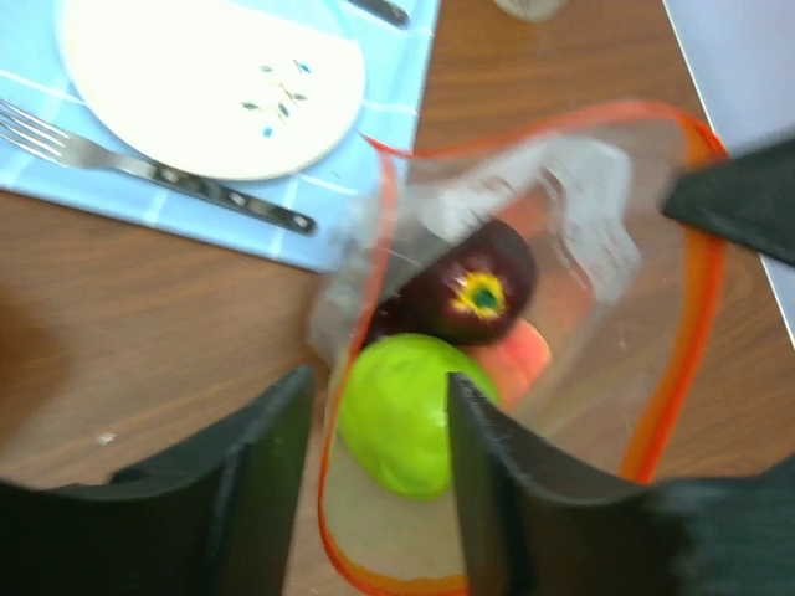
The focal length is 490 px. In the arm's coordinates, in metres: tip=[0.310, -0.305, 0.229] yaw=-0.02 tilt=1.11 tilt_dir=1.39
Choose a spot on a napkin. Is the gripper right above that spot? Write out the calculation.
Napkin: pixel (34, 80)
Where the gripper would land: (295, 404)
Error right in the image ≈ -0.185 m
Error up in the image ≈ 0.207 m
Image right, in the arm's axes = (cos(yaw), sin(yaw)) = (cos(-0.02), sin(-0.02)) = (1.000, -0.020)
Image up, in the arm's axes = (-sin(yaw), cos(yaw)) = (0.020, 1.000)
Move = error right × image right + error up × image up = -0.185 × (1.000, -0.020) + 0.207 × (0.020, 1.000) = (-0.181, 0.211) m
Target = tip + move = (0.310, -0.305) + (-0.181, 0.211) = (0.129, -0.094) m
Distance to move = √((-0.181)² + 0.211²) = 0.278 m
Lined up (within 0.02 m)? 0.278 ≥ 0.02, so no
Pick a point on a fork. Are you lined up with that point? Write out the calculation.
Fork: pixel (34, 135)
Where the gripper would land: (295, 404)
Error right in the image ≈ -0.178 m
Error up in the image ≈ 0.167 m
Image right, in the arm's axes = (cos(yaw), sin(yaw)) = (cos(-0.02), sin(-0.02)) = (1.000, -0.020)
Image up, in the arm's axes = (-sin(yaw), cos(yaw)) = (0.020, 1.000)
Move = error right × image right + error up × image up = -0.178 × (1.000, -0.020) + 0.167 × (0.020, 1.000) = (-0.175, 0.171) m
Target = tip + move = (0.310, -0.305) + (-0.175, 0.171) = (0.135, -0.134) m
Distance to move = √((-0.175)² + 0.171²) = 0.245 m
Lined up (within 0.02 m)? 0.245 ≥ 0.02, so no
